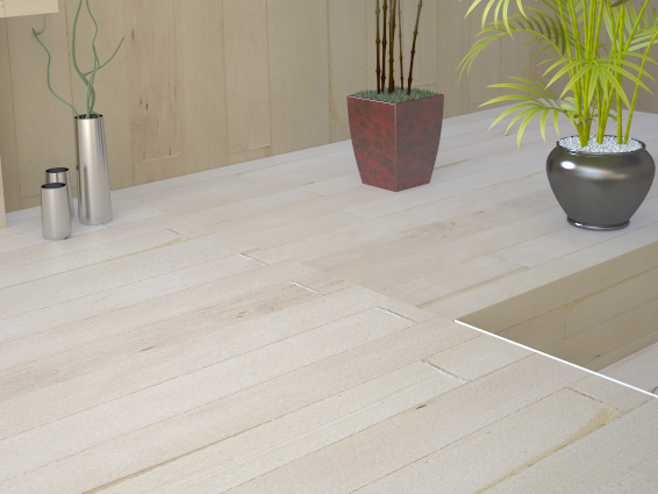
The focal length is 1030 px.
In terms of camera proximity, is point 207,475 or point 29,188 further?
point 29,188

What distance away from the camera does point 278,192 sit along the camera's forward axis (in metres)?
3.01

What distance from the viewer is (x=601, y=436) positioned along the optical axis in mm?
1652

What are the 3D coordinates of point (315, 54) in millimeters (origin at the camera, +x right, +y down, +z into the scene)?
(-44, -656, 3469)

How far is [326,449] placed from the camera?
1614 millimetres

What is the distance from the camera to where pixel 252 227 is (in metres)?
2.69

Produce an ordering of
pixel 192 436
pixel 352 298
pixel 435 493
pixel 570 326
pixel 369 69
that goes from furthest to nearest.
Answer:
pixel 369 69
pixel 570 326
pixel 352 298
pixel 192 436
pixel 435 493

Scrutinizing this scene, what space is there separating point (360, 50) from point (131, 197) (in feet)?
3.54

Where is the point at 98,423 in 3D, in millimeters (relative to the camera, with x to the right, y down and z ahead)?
(-375, 285, 1689)

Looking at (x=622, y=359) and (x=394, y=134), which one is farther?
(x=394, y=134)

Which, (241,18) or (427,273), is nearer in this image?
(427,273)

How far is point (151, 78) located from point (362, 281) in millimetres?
1134

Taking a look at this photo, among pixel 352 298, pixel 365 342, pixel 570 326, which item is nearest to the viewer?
pixel 365 342

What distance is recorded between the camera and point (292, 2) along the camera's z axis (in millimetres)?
3351

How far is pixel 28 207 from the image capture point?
2.88m

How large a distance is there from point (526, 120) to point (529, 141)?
3.83 ft

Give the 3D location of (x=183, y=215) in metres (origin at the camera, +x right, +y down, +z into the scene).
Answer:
(-0.40, -0.08, 2.80)

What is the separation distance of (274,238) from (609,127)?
169cm

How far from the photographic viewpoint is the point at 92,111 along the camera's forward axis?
267cm

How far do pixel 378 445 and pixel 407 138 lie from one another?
1.45 meters

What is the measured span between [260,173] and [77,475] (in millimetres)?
1778

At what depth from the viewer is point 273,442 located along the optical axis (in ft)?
5.36

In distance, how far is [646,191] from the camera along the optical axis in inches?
101
